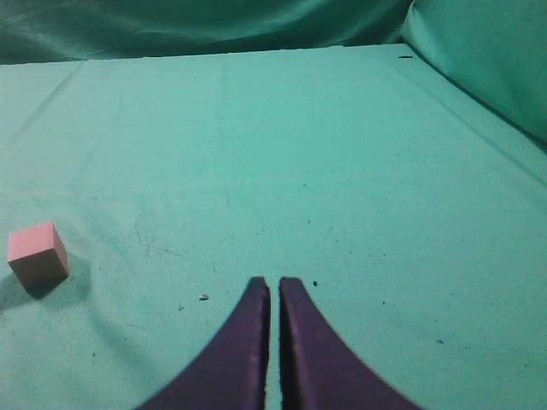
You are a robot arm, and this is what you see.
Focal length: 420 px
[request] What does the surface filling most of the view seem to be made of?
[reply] It looks like a smooth sheet of fabric or plastic, though the exact material is hard to tell.
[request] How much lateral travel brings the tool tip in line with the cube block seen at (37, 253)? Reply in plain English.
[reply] Close to 160 mm left.
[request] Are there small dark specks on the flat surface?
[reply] Yes, a few.
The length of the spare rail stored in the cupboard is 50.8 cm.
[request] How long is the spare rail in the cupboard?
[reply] 50.8 cm
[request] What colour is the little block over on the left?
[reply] Dull pinkish red.
